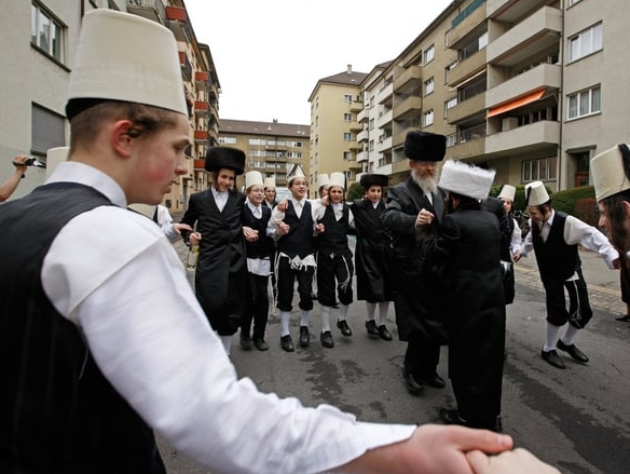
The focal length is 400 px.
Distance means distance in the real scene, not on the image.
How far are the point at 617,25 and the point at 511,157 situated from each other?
31.1ft

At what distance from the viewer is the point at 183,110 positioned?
1.09 meters

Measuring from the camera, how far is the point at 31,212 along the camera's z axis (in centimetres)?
84

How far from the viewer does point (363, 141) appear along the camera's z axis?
61.4m

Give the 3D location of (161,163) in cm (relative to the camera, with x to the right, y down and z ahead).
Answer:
(-39, -19, 103)

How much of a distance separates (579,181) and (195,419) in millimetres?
25044

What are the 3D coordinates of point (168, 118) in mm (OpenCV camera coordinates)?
(-374, -305, 1036)

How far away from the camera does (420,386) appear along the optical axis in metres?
3.99

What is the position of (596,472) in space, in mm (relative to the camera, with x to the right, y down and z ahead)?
(1930, 1613, 2773)

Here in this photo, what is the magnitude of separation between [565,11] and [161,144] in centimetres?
2676

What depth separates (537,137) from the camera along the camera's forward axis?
21906 millimetres

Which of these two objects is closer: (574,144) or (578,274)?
(578,274)

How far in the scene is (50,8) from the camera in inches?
485

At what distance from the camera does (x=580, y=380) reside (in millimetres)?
4290

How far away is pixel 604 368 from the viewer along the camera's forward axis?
461cm

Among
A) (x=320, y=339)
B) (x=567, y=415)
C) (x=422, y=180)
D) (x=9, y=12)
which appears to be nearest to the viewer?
(x=567, y=415)

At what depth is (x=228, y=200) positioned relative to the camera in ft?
15.7

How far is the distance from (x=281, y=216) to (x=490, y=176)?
301cm

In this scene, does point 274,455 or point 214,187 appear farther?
point 214,187

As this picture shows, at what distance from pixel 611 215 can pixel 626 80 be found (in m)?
20.3

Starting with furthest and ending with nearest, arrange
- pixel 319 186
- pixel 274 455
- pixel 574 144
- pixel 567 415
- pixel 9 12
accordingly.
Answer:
pixel 574 144 > pixel 9 12 > pixel 319 186 > pixel 567 415 > pixel 274 455

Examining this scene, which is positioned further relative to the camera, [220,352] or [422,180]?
[422,180]

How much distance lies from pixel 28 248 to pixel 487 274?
3045mm
